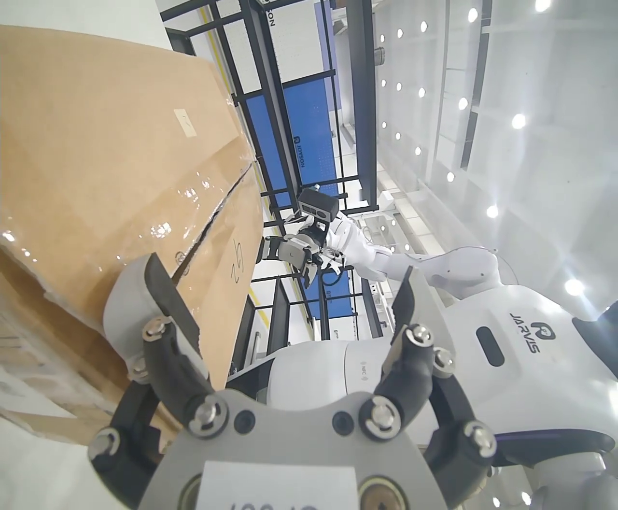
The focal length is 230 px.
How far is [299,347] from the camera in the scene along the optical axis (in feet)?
1.967

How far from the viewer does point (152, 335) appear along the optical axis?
77mm

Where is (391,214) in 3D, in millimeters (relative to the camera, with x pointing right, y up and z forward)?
(2369, 1098, 5649)

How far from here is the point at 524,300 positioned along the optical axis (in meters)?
0.386

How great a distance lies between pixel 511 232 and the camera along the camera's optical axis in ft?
12.178

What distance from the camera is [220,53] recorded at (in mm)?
2322

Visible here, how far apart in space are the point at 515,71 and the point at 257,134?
400.6 cm

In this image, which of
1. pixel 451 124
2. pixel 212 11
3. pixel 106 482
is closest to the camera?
pixel 106 482

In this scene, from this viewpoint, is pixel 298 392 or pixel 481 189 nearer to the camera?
pixel 298 392

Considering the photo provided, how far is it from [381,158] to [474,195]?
8.491ft

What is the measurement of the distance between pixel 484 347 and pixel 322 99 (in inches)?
117.73

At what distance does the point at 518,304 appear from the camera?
379 mm

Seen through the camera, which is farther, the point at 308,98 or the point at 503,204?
the point at 503,204

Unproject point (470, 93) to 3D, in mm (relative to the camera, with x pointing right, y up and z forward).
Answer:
(3092, 2912, 3810)

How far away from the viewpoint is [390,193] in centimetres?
583.9

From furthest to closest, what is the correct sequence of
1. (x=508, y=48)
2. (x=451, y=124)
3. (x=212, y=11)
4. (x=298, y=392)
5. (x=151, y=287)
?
(x=451, y=124) > (x=508, y=48) > (x=212, y=11) > (x=298, y=392) > (x=151, y=287)

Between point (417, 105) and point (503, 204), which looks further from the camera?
point (417, 105)

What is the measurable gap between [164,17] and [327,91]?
2.382 meters

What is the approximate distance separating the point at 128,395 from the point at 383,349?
50.7cm

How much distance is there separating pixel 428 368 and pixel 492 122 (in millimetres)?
5401

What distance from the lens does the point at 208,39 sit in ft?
6.989

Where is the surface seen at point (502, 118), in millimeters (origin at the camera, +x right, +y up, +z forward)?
(3357, 2278, 3473)

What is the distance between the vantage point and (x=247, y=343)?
1955mm
